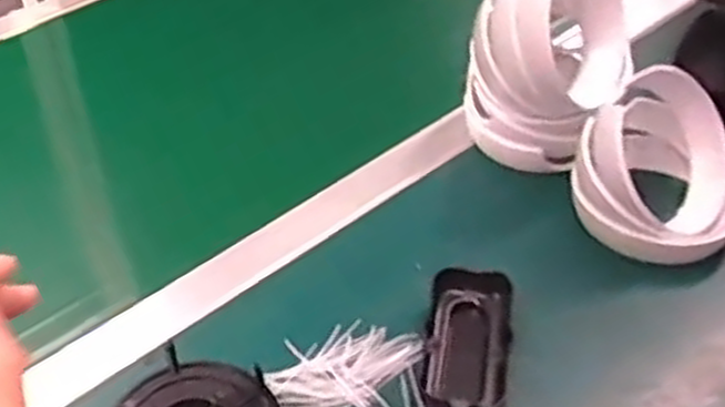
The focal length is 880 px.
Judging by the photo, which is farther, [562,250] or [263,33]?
[263,33]

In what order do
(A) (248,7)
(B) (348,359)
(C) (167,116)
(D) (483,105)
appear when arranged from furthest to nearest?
(C) (167,116) → (A) (248,7) → (D) (483,105) → (B) (348,359)

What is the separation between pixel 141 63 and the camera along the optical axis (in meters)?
1.389

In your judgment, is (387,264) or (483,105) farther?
(483,105)

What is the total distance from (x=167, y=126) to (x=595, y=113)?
0.968 m

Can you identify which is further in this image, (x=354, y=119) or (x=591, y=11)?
(x=354, y=119)

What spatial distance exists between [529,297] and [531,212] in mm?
76

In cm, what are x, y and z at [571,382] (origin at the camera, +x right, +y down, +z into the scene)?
(13.2, 11.3, 57.5)

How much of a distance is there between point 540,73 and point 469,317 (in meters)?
0.177

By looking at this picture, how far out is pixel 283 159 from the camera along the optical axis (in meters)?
1.477

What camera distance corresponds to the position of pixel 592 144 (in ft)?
2.047

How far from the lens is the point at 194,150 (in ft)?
4.902

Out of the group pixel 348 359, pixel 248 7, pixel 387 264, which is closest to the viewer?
pixel 348 359

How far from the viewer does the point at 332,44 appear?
1.287 meters

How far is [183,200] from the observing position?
1.557 metres

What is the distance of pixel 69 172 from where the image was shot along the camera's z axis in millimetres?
1098

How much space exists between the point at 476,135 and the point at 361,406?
27.7 cm

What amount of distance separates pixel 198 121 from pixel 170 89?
0.241 feet

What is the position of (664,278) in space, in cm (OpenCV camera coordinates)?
(21.5, 5.3, 64.7)

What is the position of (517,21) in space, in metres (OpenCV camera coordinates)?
(0.106, -0.125, 0.610)

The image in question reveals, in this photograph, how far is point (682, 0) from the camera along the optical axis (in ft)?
2.760

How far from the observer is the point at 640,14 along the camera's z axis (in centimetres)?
92.7

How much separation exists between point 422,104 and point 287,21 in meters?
0.234
